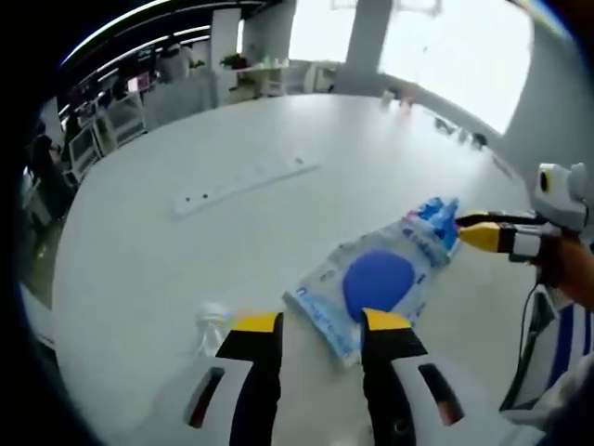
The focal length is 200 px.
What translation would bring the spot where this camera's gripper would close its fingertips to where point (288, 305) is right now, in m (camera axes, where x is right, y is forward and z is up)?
(-0.028, 0.085, -0.035)

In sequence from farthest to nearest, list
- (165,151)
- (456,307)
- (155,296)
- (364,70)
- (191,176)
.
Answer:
1. (364,70)
2. (165,151)
3. (191,176)
4. (456,307)
5. (155,296)

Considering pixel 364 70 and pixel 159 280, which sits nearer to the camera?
pixel 159 280

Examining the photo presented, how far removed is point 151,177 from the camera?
32.6 cm

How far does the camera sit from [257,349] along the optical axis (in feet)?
0.229

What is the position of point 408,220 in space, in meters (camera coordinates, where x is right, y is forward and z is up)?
(0.148, 0.289, 0.013)

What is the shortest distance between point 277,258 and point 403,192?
281 mm

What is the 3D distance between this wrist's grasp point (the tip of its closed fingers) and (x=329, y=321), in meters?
0.080

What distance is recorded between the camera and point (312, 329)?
0.637 feet

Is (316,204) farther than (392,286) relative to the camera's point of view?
Yes

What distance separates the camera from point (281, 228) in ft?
0.912

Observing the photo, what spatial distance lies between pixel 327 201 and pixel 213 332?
0.833 feet

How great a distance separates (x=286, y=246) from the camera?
0.848 ft

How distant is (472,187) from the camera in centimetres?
46.3

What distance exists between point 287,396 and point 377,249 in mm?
211

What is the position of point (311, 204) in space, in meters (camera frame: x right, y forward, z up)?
(-0.007, 0.314, 0.039)

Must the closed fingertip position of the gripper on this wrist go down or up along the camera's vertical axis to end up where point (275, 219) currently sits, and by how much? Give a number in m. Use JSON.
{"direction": "up", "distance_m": 0.064}

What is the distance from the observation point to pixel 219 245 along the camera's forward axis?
0.246m

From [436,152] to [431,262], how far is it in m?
0.523

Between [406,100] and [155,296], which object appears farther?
[406,100]

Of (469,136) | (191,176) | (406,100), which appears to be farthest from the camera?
(469,136)

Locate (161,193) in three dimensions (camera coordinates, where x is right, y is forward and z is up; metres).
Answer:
(-0.302, 0.296, 0.070)

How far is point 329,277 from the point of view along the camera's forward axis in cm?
22.4

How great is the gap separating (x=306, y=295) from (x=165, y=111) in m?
1.188

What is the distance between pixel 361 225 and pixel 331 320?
157 millimetres

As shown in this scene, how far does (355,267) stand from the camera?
0.773 feet

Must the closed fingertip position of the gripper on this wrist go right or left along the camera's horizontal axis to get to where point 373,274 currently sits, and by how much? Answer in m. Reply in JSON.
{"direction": "right", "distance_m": 0.074}
